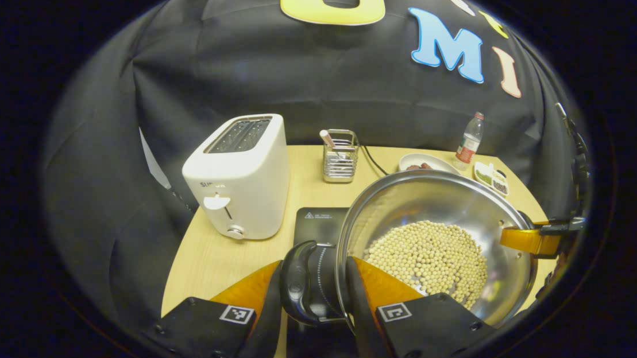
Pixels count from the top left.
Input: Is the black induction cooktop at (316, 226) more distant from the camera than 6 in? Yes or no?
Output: Yes
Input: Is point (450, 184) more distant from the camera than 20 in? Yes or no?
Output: No
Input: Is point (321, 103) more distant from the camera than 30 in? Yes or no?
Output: No
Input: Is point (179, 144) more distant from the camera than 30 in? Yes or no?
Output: No
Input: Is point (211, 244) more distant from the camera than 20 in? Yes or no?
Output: No
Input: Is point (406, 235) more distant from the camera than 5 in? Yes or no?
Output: Yes
